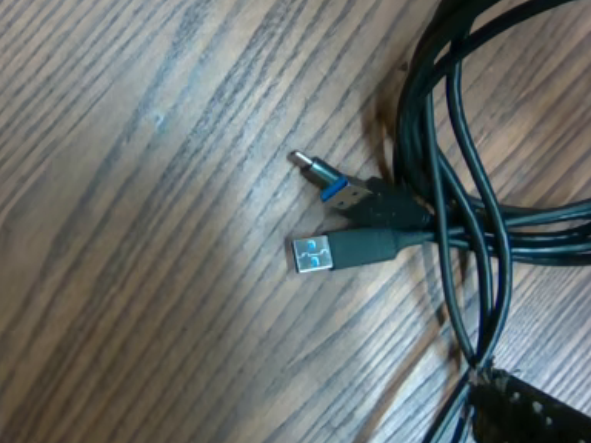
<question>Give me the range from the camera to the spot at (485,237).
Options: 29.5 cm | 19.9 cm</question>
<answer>19.9 cm</answer>
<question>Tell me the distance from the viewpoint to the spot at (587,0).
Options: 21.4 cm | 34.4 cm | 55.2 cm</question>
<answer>21.4 cm</answer>
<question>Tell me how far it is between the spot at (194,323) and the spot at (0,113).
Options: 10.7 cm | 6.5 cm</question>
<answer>10.7 cm</answer>
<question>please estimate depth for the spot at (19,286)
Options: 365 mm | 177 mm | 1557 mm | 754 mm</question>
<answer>177 mm</answer>
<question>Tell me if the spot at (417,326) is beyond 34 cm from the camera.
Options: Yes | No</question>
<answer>No</answer>
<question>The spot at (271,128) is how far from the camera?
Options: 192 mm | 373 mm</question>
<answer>192 mm</answer>
